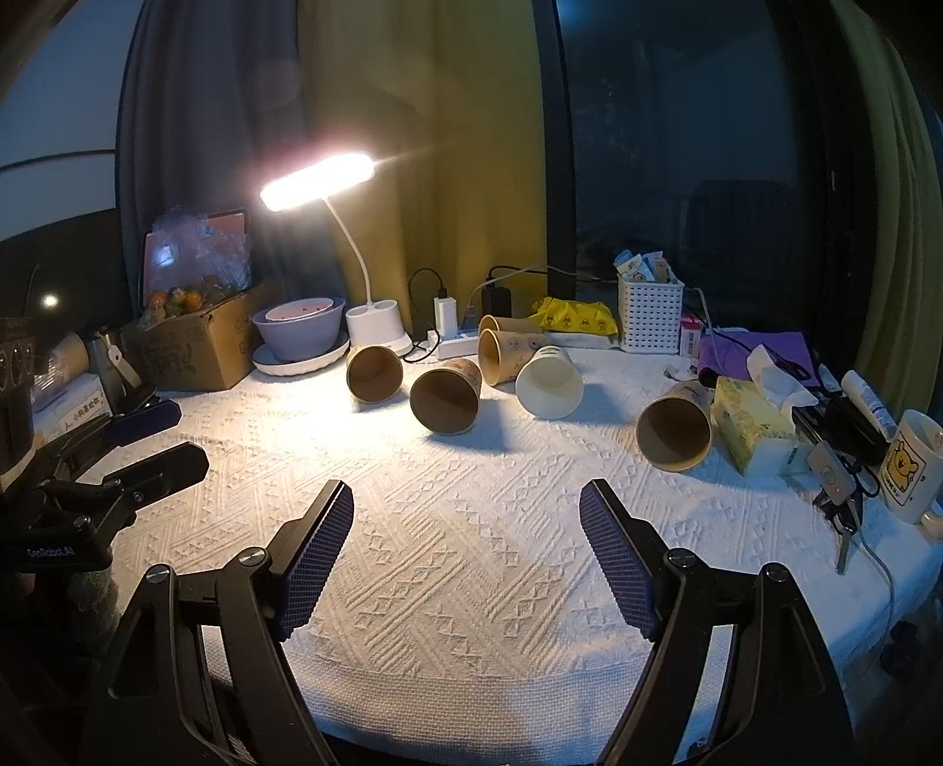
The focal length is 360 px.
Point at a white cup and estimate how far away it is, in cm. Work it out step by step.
Location: (548, 386)
Endpoints: (531, 359), (566, 415)
Size in pixels = sqrt((566 - 531)**2 + (415 - 359)**2) = 66 px
True size ~ 7.2 cm
Distance = focal length * true size / size in pixels = 360 * 7.2 / 66 = 39.3 cm
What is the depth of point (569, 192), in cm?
54.1
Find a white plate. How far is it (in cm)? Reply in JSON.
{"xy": [263, 360], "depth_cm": 52.9}
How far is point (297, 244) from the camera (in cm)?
56.6
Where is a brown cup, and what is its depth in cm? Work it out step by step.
Location: (443, 395)
Endpoints: (445, 362), (445, 435)
Size in pixels = 435 - 362 = 73 px
True size ~ 7.6 cm
Distance = focal length * true size / size in pixels = 360 * 7.6 / 73 = 37.5 cm
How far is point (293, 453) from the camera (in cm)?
34.9
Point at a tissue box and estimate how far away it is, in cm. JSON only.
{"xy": [764, 445], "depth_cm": 23.8}
